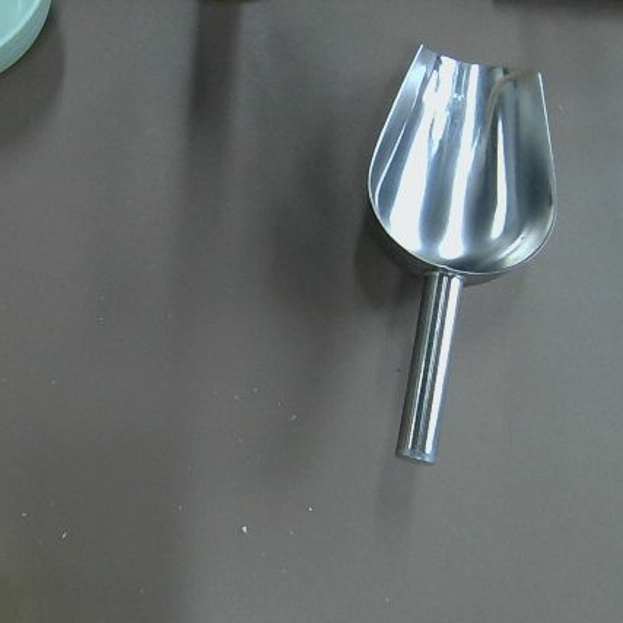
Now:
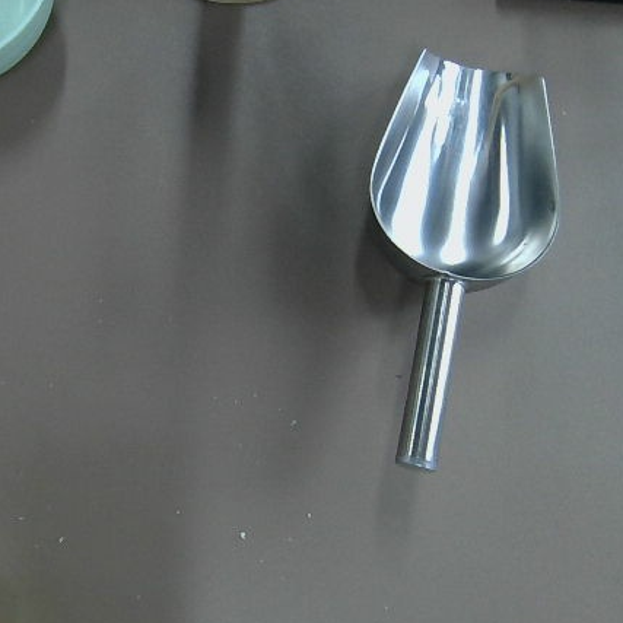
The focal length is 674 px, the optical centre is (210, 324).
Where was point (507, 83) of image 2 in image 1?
[503, 78]
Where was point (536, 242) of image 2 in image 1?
[533, 236]
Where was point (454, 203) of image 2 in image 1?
[452, 198]
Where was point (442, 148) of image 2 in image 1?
[440, 143]
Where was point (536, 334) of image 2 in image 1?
[534, 328]
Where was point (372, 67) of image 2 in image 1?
[370, 63]
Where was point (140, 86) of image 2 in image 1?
[139, 84]
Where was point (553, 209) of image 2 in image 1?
[550, 203]
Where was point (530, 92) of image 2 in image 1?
[527, 87]
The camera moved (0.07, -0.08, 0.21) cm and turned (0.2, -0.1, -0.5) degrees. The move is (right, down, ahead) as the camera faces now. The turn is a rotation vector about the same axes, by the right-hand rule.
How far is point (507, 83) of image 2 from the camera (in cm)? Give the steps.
Match in image 1: (503, 78)
Lens distortion: small
With the camera's turn undone = (503, 78) rotated by (-0.2, 0.1, 0.5) degrees = (506, 83)
Disparity in x = 506 - 507 = -1 px, too small to triangulate
Estimated depth ≈ 38.0 cm
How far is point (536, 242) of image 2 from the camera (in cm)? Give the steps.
Match in image 1: (533, 236)
Lens distortion: small
With the camera's turn undone = (533, 236) rotated by (-0.2, 0.1, 0.5) degrees = (535, 241)
Disparity in x = 535 - 536 = -1 px, too small to triangulate
Estimated depth ≈ 34.1 cm
